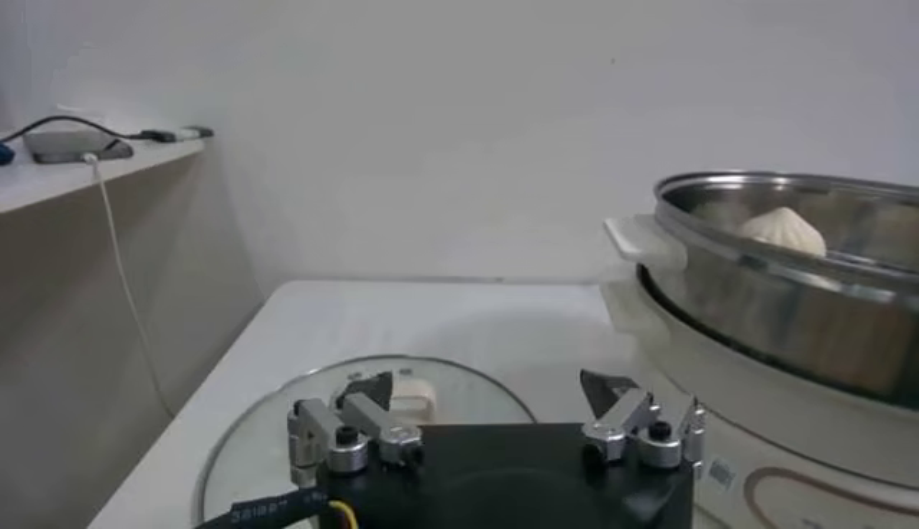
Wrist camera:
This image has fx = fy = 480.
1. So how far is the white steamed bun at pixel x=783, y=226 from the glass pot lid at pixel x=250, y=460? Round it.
20 in
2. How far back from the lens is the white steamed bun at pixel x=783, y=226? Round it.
16 in
